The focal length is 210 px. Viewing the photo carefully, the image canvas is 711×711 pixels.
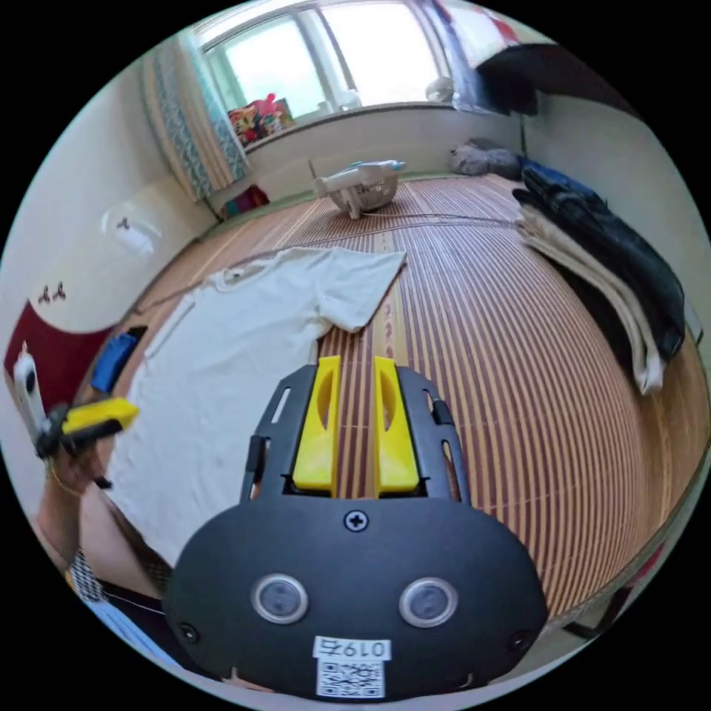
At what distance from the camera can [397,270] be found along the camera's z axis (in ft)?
1.12

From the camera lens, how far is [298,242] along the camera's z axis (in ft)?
1.83

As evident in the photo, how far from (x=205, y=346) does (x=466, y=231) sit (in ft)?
2.10

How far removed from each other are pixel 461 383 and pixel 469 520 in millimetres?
192

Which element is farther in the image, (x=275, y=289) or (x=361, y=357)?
(x=275, y=289)

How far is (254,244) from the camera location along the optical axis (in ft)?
2.23

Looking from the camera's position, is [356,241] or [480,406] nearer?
[480,406]

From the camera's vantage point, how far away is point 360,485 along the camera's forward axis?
184 millimetres

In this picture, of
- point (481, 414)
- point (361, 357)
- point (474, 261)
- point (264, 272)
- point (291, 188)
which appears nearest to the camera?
point (481, 414)

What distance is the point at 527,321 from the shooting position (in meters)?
0.23

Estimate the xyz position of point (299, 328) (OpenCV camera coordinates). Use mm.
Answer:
(-91, -50, 316)

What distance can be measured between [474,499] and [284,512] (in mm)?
185

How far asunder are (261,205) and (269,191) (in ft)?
0.46

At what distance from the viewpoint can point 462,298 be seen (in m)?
0.28

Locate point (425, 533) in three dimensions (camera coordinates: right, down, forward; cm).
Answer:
(1.7, 4.3, 3.9)

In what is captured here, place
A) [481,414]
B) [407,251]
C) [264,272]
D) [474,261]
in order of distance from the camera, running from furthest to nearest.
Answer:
[264,272] → [407,251] → [474,261] → [481,414]

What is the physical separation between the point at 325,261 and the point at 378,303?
0.20 m

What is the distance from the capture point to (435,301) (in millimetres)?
287

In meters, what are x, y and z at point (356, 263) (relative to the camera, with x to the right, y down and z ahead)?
(-0.002, -0.195, 0.391)

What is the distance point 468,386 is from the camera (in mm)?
207

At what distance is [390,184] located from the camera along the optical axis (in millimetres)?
575

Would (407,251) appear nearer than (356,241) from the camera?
Yes

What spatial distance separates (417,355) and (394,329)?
52mm
